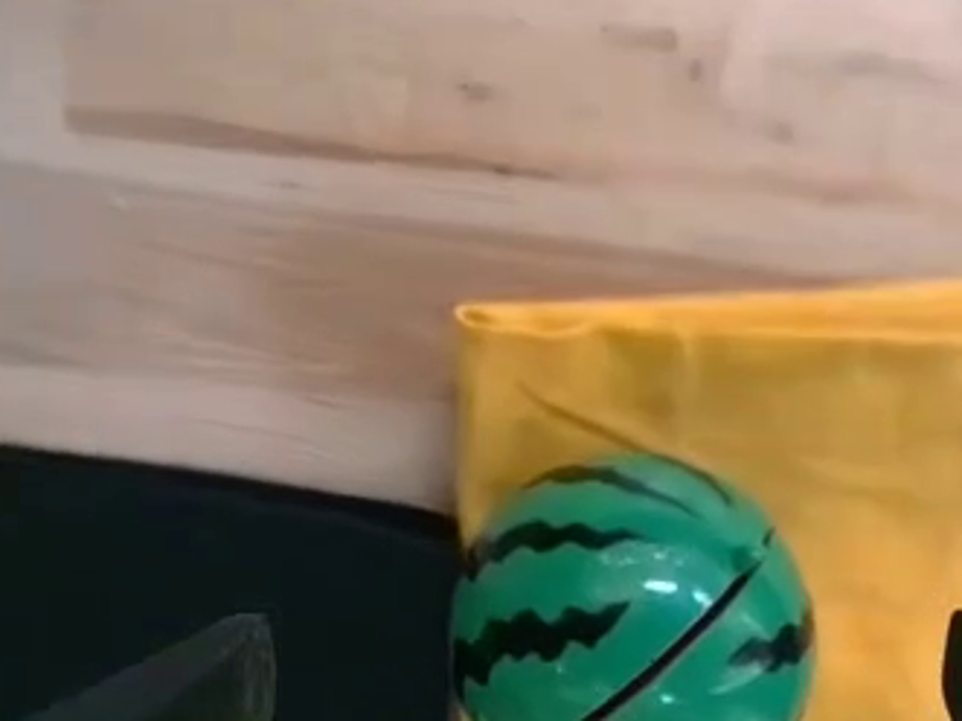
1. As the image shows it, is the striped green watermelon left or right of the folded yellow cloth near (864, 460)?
left
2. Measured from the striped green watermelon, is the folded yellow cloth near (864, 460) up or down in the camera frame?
up
